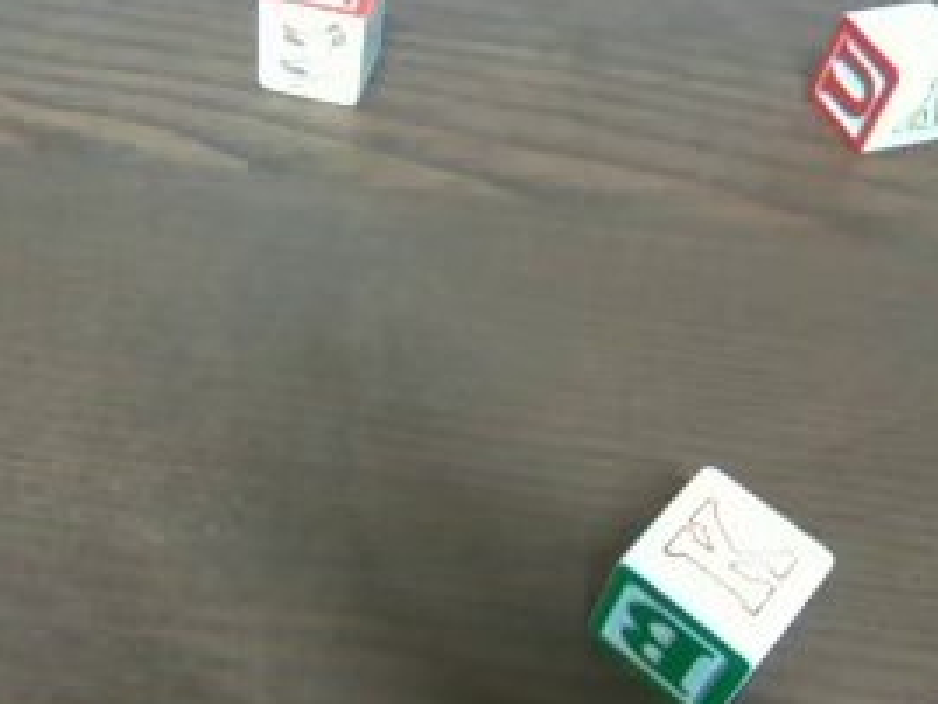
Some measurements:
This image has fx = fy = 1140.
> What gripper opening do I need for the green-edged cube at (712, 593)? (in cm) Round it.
3 centimetres.
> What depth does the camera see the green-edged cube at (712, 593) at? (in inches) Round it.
8 inches.
